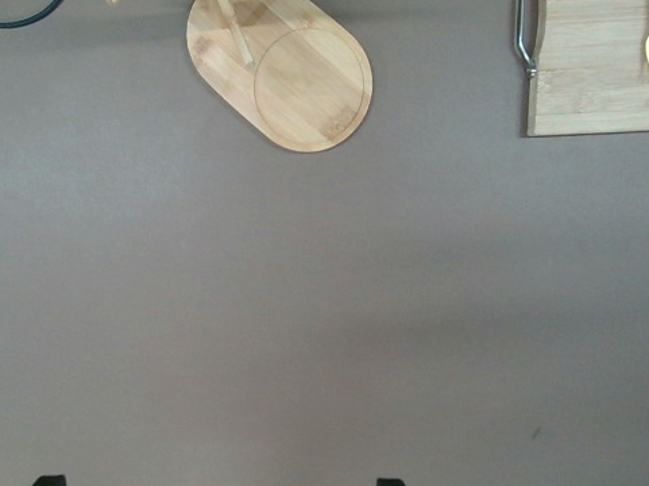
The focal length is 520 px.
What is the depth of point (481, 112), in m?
0.579
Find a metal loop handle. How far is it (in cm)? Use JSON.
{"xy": [524, 51], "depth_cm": 56.1}
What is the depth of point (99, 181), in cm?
60.2
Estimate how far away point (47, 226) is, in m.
0.613
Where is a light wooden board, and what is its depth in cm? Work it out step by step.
Location: (305, 95)
Edges: (237, 110), (320, 10)
Apparent span = √((320 − 237)² + (110 − 10)²) = 130 px
Physical span ≈ 13.5 cm
Depth = focal length × physical span ÷ apparent span = 520 × 13.5 ÷ 130 = 54.0 cm
